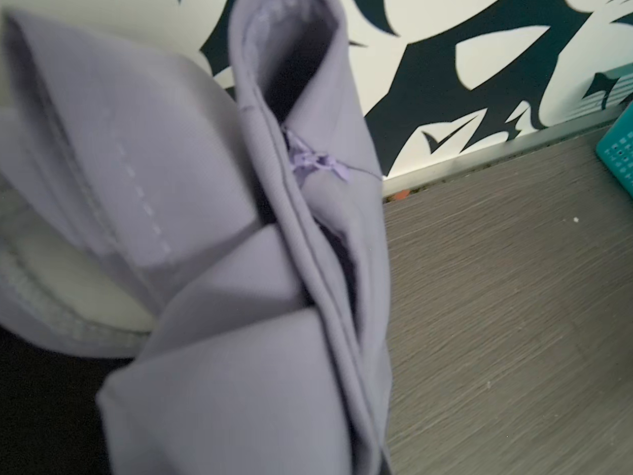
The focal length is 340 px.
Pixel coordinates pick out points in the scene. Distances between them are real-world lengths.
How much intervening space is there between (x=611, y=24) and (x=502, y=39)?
174mm

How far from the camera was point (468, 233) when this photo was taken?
42.2 centimetres

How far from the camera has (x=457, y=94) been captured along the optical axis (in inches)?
14.28

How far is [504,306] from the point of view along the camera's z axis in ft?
1.279

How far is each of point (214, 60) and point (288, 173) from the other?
164 mm

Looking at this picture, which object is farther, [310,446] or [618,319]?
[618,319]

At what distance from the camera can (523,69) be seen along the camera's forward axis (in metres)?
0.380

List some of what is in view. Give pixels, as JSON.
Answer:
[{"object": "lavender skirt", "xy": [223, 269]}]

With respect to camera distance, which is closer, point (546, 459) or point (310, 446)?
point (310, 446)

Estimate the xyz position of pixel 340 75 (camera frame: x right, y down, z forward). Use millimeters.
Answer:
(7, -46, 103)

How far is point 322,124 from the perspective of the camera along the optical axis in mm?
95

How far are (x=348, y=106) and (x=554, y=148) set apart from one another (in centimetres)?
54.2

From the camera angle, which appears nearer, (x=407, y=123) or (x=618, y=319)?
(x=407, y=123)

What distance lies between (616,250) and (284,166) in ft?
1.817

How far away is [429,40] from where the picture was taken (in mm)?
279

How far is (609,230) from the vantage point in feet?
1.531

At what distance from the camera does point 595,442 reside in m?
0.346

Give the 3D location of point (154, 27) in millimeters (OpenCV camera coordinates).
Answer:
(-85, -103, 179)
